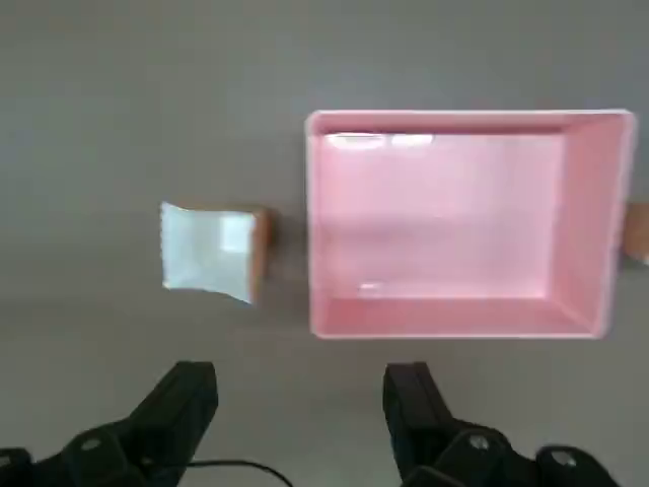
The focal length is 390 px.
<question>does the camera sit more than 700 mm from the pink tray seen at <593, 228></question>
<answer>No</answer>
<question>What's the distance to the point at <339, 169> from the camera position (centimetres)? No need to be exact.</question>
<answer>About 49 cm.</answer>
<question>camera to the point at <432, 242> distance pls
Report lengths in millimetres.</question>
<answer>510 mm from the camera.</answer>
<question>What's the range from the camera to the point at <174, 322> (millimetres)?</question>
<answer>Roughly 542 mm.</answer>
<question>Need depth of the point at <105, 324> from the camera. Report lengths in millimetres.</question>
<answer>The depth is 544 mm.</answer>
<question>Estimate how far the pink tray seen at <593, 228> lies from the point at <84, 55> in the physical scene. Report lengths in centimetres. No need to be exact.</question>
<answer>63 cm</answer>
